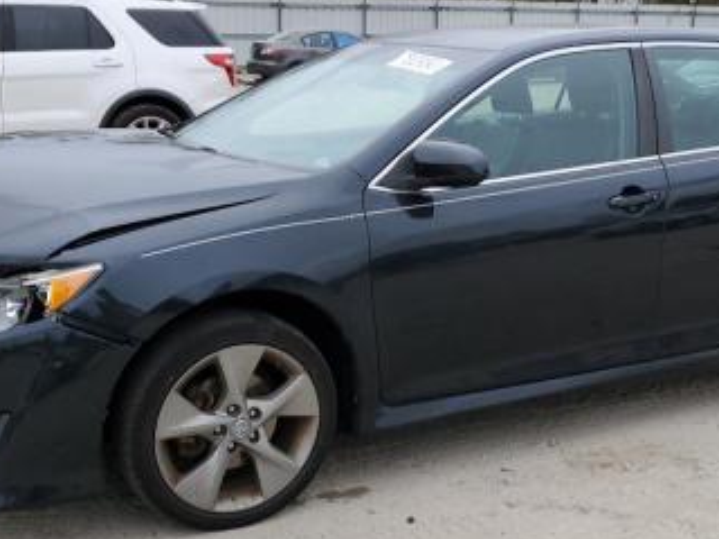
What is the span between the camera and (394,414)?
13.6ft

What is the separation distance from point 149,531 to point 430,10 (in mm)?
32844

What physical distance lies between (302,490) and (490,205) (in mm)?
1151

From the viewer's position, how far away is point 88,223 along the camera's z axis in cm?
369

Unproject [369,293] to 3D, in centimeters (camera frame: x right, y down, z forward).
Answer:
(3, 8, 400)

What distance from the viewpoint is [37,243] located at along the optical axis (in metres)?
3.62

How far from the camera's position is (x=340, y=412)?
4127 mm

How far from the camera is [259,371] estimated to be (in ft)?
12.8

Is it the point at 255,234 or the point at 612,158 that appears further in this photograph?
the point at 612,158

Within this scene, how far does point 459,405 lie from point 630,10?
122ft

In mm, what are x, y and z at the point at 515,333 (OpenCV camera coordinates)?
(544, 223, 4315)

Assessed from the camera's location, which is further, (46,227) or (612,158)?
(612,158)

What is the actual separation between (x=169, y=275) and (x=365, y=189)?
76cm

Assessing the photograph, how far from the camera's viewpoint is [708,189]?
185 inches

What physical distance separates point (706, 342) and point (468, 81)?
1.43 m

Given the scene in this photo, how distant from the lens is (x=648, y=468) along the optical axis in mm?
4458

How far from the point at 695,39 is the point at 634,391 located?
1503 millimetres

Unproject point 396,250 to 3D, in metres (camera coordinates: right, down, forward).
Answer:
(0.12, -0.06, 4.05)

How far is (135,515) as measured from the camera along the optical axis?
4.04 metres

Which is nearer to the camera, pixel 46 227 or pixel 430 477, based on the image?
pixel 46 227

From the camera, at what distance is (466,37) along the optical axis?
4.90 m
